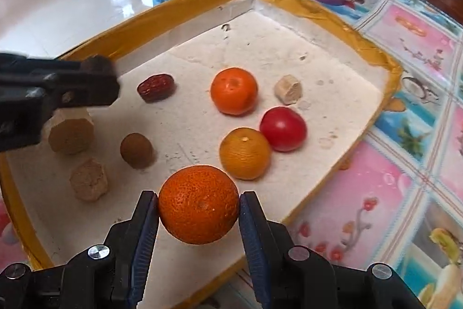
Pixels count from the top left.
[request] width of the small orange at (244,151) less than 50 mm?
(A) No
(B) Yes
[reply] B
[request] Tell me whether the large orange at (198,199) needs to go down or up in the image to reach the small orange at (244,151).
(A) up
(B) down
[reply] A
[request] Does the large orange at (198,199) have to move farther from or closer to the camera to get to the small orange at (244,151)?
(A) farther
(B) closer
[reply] A
